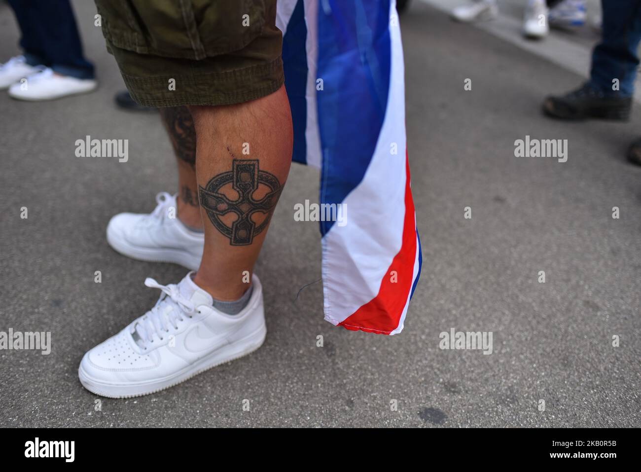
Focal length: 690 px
Before the grasp: does the black shoe at (587, 105) fit within a 7 cm grip aperture?
Answer: Nope
The white sneaker at (173, 342), length end to end? (in centimeters)
Answer: 28.7 cm
How long would the black shoe at (587, 105) be if I held it up to a ruler? (in centimeters)
Answer: 24.4 cm
